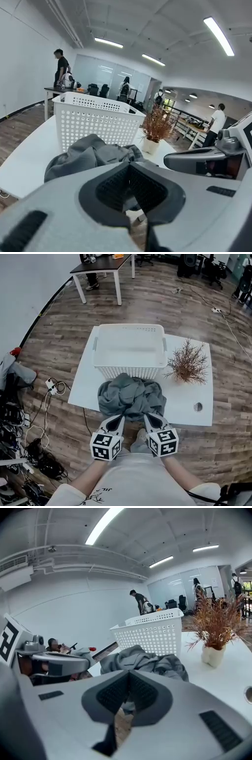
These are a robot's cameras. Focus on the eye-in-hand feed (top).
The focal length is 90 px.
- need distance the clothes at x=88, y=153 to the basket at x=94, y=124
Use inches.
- ~5.5 in
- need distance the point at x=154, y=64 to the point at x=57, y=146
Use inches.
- ~234.2 in
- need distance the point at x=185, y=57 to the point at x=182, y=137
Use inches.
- ~151.0 in
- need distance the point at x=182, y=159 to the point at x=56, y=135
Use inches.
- ~20.5 in
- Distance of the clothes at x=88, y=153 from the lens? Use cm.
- ~16.9 cm
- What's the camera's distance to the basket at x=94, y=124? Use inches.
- ~11.4 in
